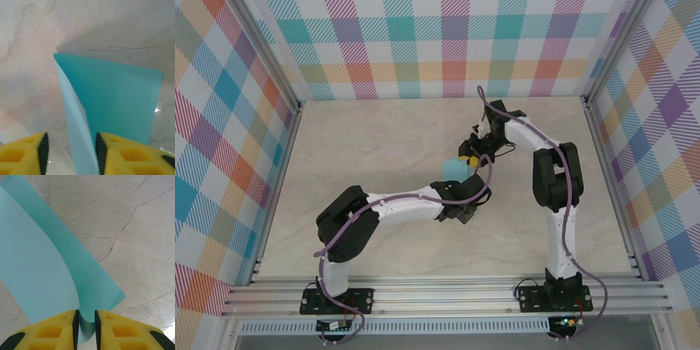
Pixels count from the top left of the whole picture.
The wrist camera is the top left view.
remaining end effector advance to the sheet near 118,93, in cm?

4.0 centimeters.

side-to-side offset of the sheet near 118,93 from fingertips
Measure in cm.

Right by 3.8 centimeters.

